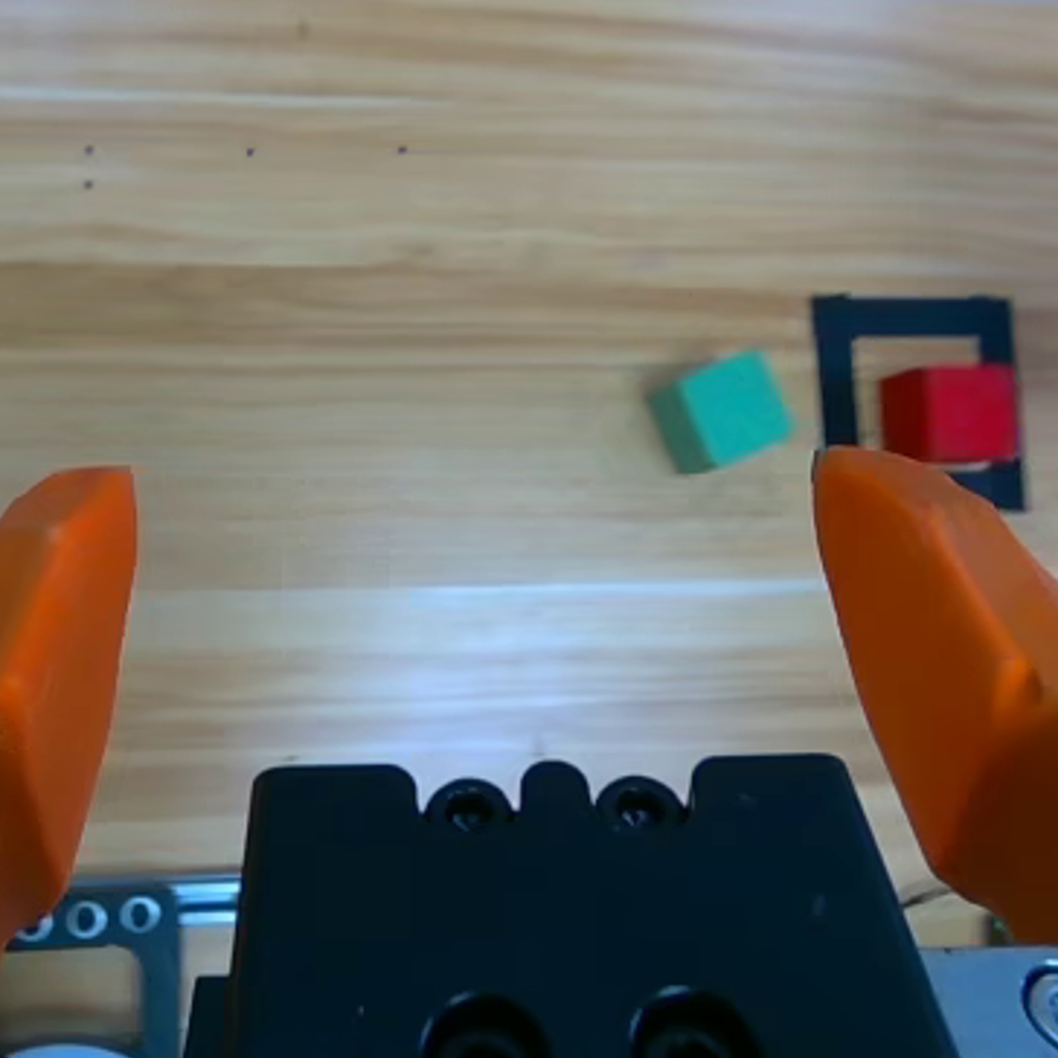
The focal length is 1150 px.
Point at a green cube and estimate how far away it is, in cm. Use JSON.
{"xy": [725, 408], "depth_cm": 47.2}
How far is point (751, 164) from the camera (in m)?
0.531
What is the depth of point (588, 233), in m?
0.517
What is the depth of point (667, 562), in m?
0.503
